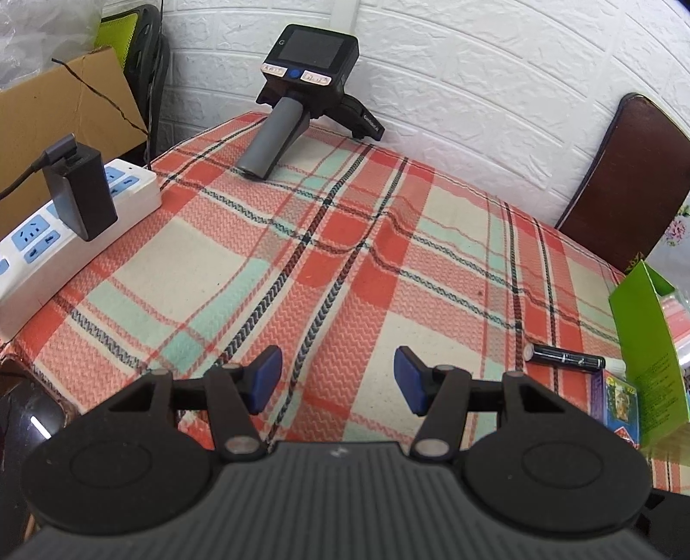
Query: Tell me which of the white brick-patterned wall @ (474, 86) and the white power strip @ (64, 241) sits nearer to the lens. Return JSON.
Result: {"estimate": "white power strip"}
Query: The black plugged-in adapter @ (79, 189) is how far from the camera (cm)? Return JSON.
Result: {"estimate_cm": 14.2}
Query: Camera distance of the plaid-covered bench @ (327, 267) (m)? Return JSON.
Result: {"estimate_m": 0.237}
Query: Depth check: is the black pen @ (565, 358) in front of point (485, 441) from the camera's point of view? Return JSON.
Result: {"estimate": false}
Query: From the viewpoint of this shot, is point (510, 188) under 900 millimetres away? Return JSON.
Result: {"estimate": true}
